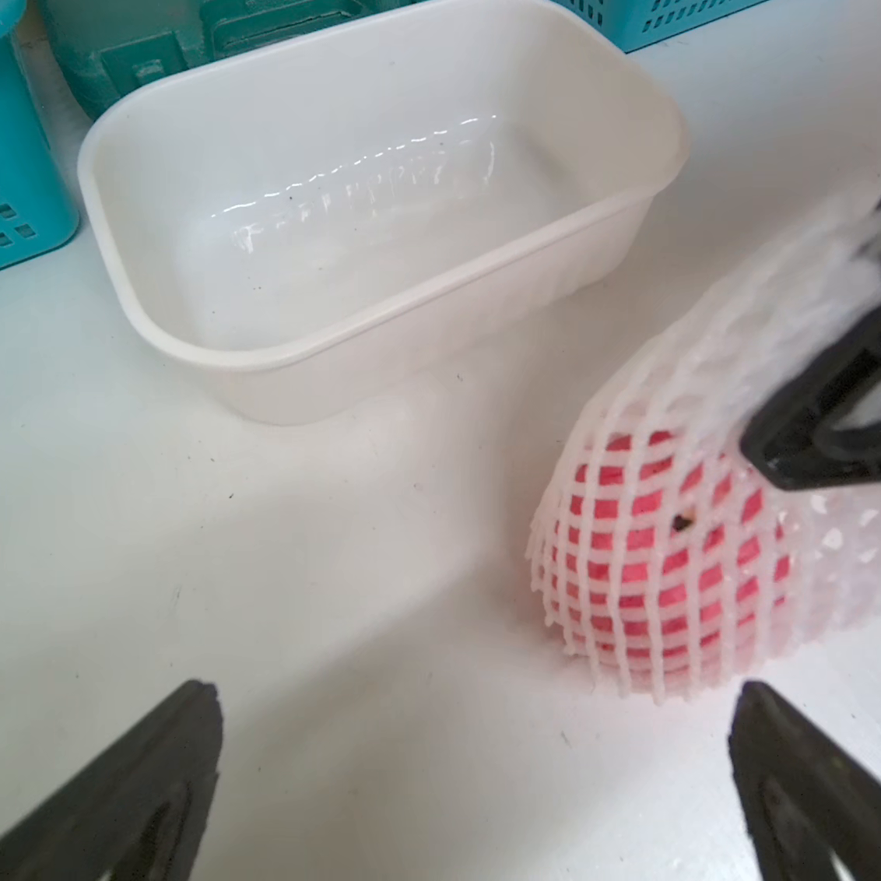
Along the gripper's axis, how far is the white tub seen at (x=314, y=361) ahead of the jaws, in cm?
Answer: about 11.1cm
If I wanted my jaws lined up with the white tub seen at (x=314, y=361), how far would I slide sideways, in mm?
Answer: left by 58mm
